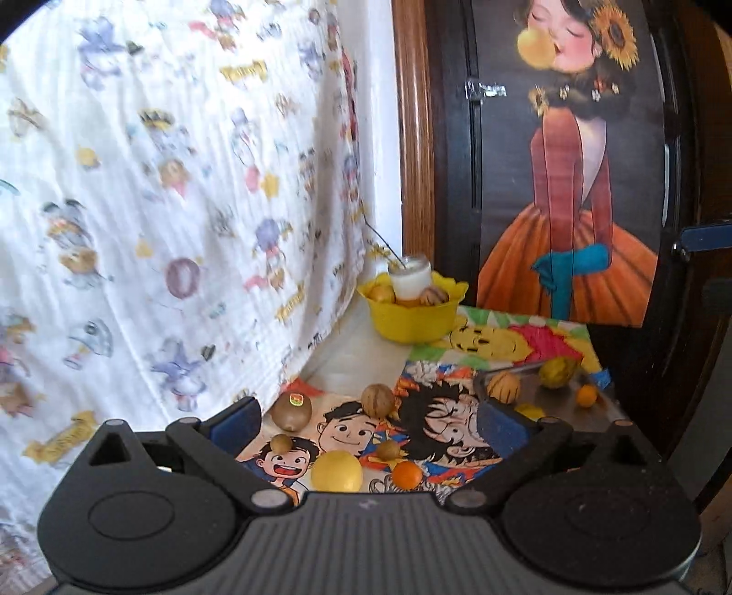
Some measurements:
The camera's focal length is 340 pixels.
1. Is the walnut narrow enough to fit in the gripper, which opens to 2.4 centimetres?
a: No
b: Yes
a
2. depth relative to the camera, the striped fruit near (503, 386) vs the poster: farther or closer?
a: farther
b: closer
b
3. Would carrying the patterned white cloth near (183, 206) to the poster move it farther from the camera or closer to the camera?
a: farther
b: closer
a
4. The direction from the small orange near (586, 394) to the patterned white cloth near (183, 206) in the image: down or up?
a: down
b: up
b
